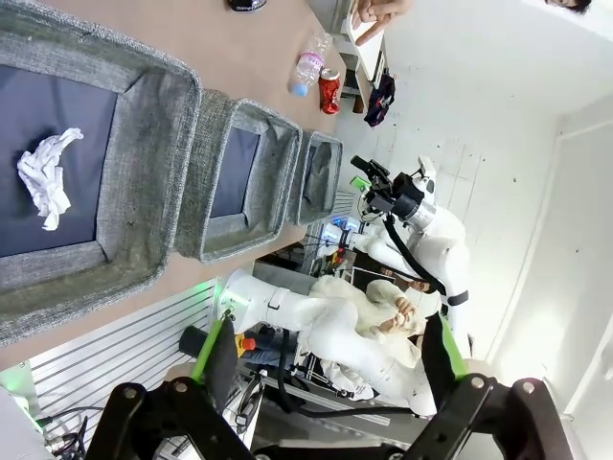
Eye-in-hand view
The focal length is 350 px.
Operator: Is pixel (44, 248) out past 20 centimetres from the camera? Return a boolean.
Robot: true
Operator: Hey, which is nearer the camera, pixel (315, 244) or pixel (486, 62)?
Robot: pixel (315, 244)
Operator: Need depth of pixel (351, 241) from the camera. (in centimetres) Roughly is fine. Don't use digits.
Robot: two hundred eighteen centimetres
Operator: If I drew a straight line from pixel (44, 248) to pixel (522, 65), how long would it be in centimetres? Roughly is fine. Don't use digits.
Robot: three hundred nineteen centimetres
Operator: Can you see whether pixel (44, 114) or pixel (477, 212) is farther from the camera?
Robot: pixel (477, 212)
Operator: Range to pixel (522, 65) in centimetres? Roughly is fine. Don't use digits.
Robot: two hundred twenty-seven centimetres
